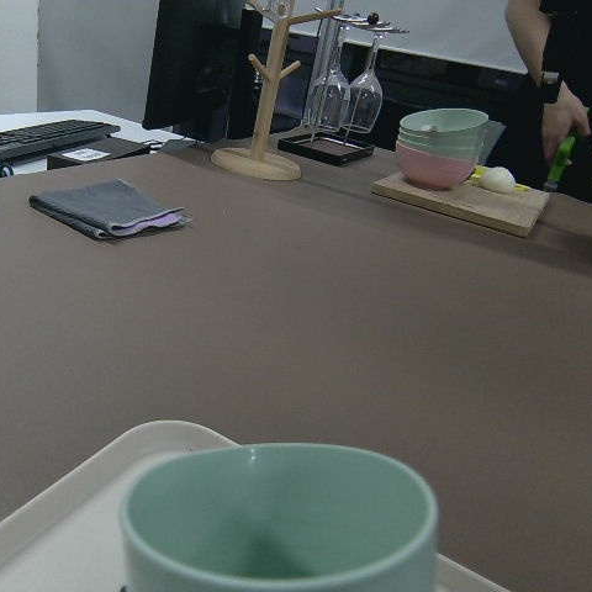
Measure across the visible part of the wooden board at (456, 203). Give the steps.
Actual span ≈ 24.2 cm
Edges: (382, 195), (539, 214)
Apparent span = sqrt((539 - 382)^2 + (214 - 195)^2) = 158 px
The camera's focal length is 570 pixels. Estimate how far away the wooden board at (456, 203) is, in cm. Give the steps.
Distance = focal length * actual span / apparent span = 570 * 24.2 / 158 = 87.3 cm
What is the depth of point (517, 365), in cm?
46.2
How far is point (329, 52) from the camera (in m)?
1.123
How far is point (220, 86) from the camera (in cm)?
117.4
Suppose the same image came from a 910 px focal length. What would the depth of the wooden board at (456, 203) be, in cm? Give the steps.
Distance = focal length * actual span / apparent span = 910 * 24.2 / 158 = 139.4 cm
